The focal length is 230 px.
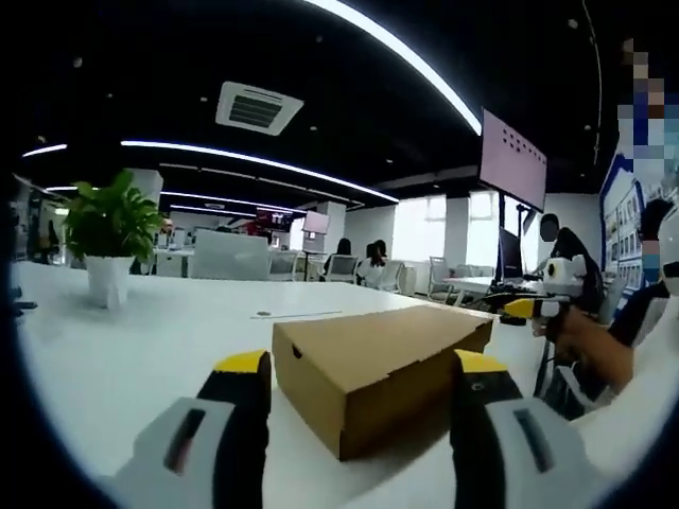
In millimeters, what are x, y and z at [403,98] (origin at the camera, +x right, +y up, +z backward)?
(574, 1908, -2135)

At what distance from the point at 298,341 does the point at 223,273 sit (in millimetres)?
1037

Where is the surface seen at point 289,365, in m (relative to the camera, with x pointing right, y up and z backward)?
(-0.071, -0.115, -0.211)

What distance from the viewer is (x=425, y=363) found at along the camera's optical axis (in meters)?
0.19

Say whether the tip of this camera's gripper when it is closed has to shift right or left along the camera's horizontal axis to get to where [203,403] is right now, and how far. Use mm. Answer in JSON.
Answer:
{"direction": "left", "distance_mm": 52}

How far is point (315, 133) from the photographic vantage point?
3.00 m

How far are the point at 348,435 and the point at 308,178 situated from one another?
5514 mm

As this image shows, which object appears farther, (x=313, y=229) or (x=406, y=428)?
(x=313, y=229)

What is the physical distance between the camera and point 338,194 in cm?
577.6

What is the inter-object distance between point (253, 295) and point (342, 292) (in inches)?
17.23

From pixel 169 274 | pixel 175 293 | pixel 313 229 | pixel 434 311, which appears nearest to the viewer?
pixel 434 311

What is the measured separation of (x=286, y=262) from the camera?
2.84 metres

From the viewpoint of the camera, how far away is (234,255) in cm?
108.5

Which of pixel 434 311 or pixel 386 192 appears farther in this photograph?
pixel 386 192

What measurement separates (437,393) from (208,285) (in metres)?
0.90

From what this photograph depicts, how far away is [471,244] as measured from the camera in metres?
4.64

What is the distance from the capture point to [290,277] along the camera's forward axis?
294.1cm

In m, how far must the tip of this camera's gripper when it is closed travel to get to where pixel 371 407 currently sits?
0.07

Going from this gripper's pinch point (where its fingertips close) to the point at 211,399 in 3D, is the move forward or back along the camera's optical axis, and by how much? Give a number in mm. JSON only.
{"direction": "back", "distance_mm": 66}

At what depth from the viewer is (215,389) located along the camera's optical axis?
65 millimetres

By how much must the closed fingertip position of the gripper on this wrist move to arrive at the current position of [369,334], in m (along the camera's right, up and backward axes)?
(0.019, -0.038, -0.120)

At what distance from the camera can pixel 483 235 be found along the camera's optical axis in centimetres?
444.2

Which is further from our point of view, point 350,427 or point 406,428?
point 406,428

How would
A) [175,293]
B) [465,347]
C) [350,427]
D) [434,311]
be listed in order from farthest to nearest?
[175,293] > [434,311] > [465,347] > [350,427]

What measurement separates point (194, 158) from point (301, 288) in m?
4.37

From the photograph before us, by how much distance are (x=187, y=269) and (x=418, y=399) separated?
3263 millimetres

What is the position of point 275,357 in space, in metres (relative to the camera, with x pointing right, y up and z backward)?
(-0.103, -0.128, -0.252)
